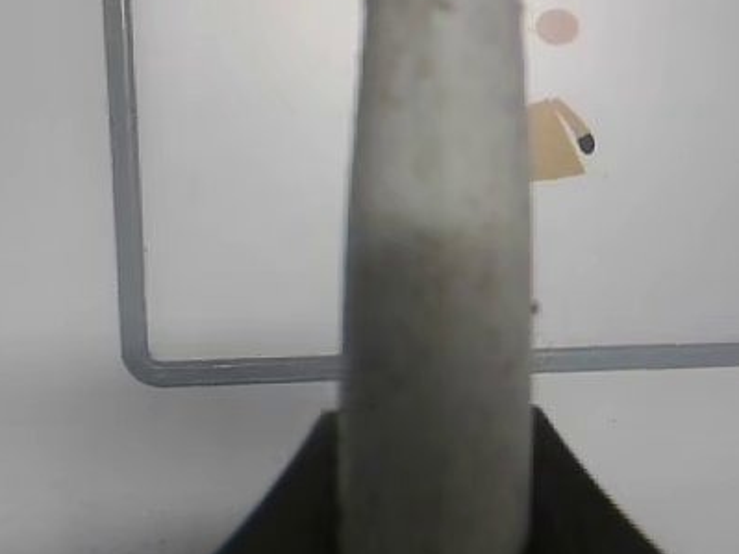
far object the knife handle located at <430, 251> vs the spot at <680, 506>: The spot at <680, 506>.
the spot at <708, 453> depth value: 12 in.
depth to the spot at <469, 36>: 3 in.
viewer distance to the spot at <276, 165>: 11 in.
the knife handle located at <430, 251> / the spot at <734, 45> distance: 9 in.
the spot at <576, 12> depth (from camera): 11 in.
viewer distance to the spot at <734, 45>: 11 in.
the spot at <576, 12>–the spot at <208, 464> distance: 7 in.
